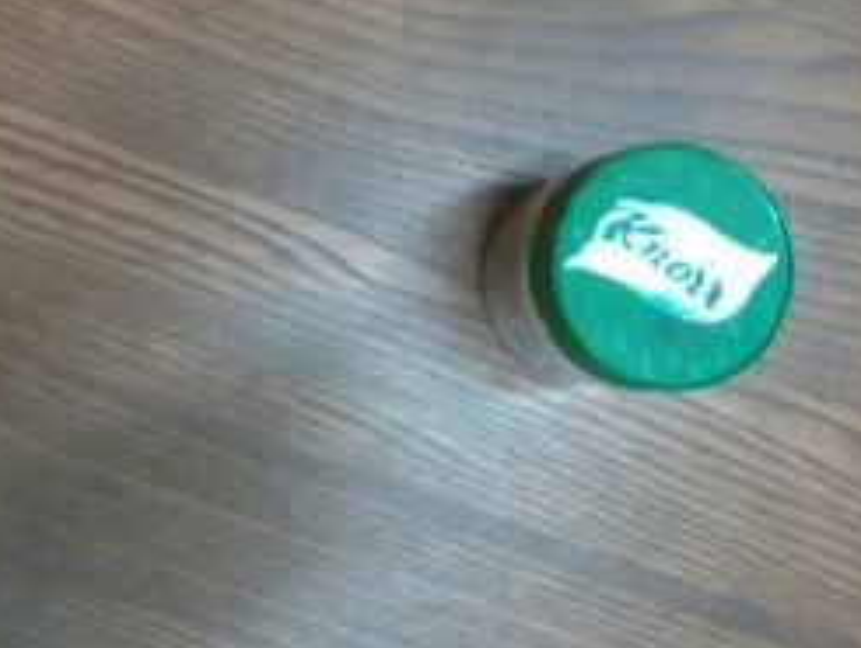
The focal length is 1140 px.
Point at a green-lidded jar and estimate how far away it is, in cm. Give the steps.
Location: (638, 253)
Endpoints: (638, 148), (638, 387)
Span in the image = 387 − 148 = 239 px
Physical span ≈ 6.2 cm
Depth = focal length × physical span ÷ span in the image = 1140 × 6.2 ÷ 239 = 29.6 cm
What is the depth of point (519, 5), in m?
0.385
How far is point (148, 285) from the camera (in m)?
0.366
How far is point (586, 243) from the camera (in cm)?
29.2
